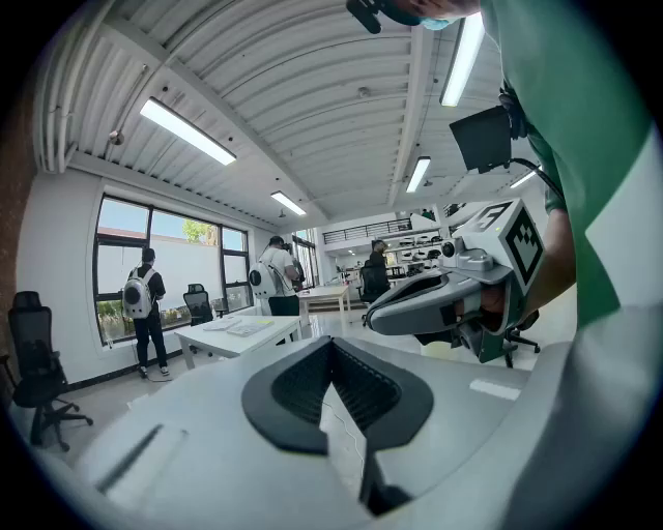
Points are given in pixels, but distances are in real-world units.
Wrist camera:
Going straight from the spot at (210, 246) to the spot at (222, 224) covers 66 cm.
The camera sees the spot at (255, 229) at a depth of 428 cm.
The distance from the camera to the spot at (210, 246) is 316 cm.
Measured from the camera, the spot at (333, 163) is 245 cm away.
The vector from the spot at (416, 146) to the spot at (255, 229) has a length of 439 cm.
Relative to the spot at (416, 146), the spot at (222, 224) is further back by 132 cm.
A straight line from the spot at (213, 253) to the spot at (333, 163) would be 329 cm long.
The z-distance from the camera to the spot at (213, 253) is 323 cm.
